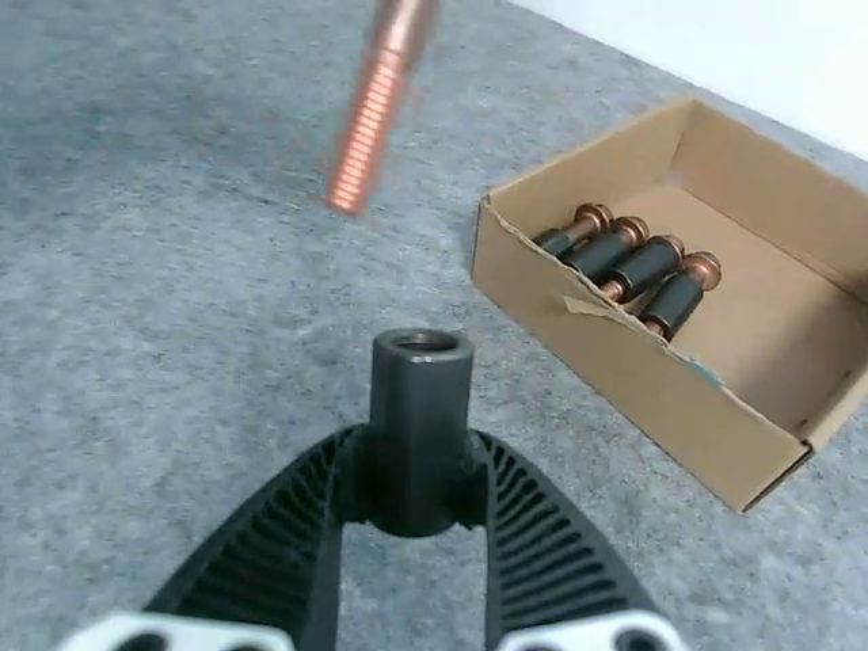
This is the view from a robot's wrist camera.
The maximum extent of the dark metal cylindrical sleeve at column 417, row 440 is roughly 38 millimetres.
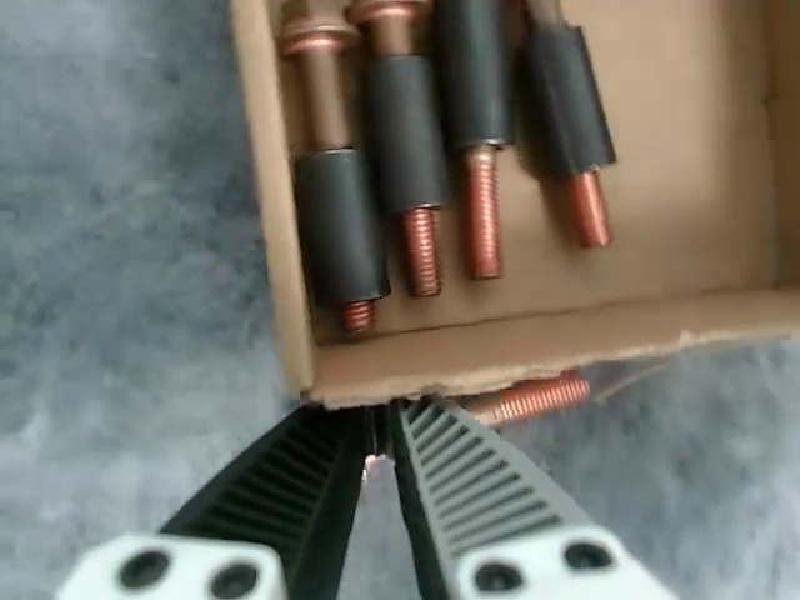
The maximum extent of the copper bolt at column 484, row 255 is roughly 35 millimetres.
